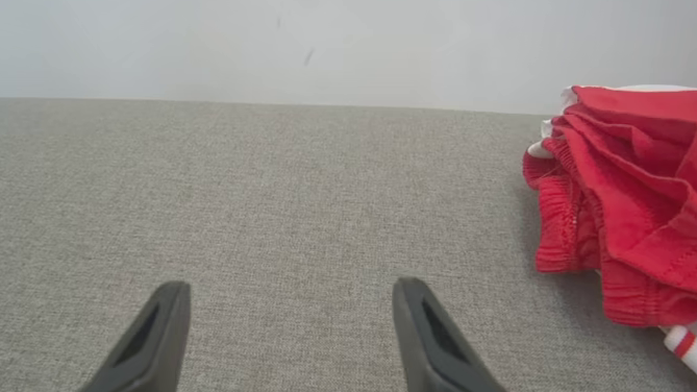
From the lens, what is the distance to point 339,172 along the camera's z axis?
11.90 inches

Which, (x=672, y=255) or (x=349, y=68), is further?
(x=349, y=68)

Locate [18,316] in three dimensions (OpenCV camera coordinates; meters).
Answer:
(-0.135, 0.048, 0.192)

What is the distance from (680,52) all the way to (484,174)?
0.36 m

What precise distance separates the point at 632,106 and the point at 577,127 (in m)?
0.03

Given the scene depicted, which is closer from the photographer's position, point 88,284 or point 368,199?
point 88,284

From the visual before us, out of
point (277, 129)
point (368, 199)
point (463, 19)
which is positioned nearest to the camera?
point (368, 199)

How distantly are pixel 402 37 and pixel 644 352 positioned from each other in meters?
0.43

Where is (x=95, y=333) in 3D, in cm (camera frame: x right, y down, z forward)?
(-9.9, 5.3, 18.7)

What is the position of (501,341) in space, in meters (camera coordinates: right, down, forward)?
(0.058, 0.055, 0.193)

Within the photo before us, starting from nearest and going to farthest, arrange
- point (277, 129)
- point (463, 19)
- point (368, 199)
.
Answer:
point (368, 199), point (277, 129), point (463, 19)

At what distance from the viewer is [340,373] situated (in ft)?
0.58

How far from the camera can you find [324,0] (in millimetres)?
551

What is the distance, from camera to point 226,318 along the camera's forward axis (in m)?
0.20

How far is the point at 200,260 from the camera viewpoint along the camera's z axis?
22.5cm

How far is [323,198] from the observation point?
275 mm

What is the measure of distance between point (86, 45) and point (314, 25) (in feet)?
0.85

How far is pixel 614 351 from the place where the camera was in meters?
0.19

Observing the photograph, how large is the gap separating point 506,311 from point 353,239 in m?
0.08

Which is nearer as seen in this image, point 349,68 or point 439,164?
point 439,164

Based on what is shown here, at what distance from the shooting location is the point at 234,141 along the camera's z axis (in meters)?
0.34

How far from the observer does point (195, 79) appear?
1.948 ft

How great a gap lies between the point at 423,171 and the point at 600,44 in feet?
1.13
